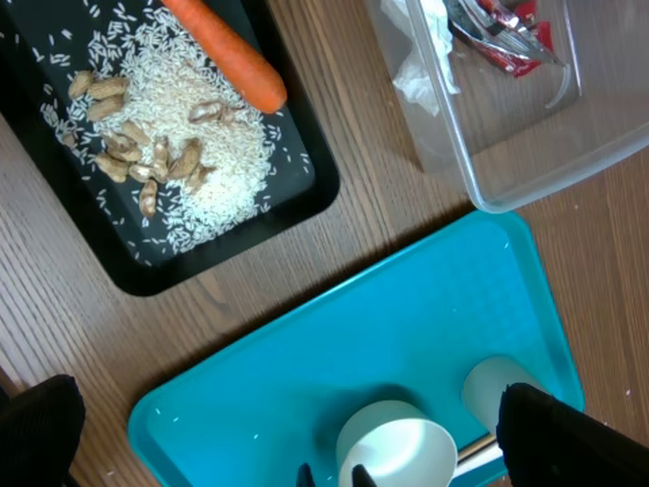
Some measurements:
Give me the side offset to the carrot, measured from the fingertips. Tell me briefly. -> Just about 1.1 inches left.
What is the forward (approach-axis) distance from the jaw tips to the black tray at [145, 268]? Tell me briefly. -> 9.6 inches.
How far in front of the tool tip does the carrot sit along the approach axis, ignoring sideways offset? Answer in a sentence. -> It's 10.2 inches.
How far apart sideways are the gripper tips and the black tray, and in what direction? Tell me briefly. -> 4.7 inches left, approximately.
